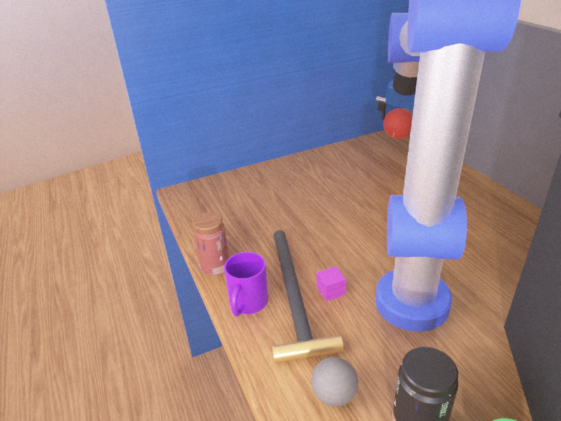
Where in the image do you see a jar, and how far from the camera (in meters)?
[210, 243], 0.862 meters

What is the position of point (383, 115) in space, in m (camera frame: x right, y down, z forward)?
(0.254, -0.234, 1.153)

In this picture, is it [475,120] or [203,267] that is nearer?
[203,267]

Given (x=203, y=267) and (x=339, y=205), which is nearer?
(x=203, y=267)

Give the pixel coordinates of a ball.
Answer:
[334,382]

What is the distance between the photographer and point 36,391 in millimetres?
1484

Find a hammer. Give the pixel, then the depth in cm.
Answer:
(299, 315), 78.5 cm

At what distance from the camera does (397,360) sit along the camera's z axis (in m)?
0.732

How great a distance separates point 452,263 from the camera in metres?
0.908

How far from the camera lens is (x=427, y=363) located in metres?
0.579

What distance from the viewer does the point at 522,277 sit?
701mm

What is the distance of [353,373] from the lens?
0.654 metres

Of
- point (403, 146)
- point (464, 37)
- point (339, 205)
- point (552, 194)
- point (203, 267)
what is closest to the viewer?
point (464, 37)

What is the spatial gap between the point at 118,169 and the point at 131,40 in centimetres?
178.9

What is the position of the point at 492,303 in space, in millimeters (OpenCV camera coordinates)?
(372, 163, 819)

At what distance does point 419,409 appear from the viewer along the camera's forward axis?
56.9 cm

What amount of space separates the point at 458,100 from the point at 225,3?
2.160ft

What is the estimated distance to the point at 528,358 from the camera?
0.665 metres

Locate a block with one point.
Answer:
(331, 283)

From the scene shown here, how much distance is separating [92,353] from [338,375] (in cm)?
122.8

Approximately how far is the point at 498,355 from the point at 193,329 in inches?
39.32
